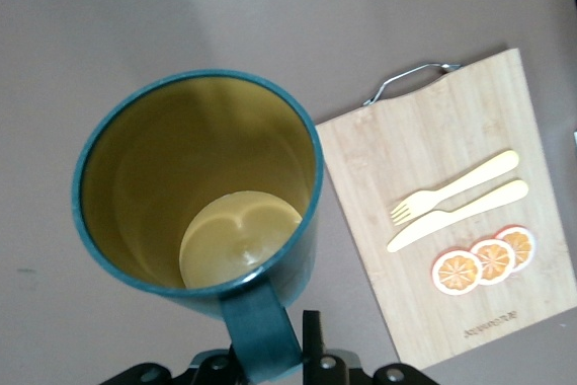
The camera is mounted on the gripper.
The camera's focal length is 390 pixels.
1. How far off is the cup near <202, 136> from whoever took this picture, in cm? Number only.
16.8
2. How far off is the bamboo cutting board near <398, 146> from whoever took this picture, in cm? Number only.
43.2
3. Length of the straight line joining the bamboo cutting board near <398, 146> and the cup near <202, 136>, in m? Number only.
0.303
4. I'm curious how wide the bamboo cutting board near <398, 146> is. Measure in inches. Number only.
9.4
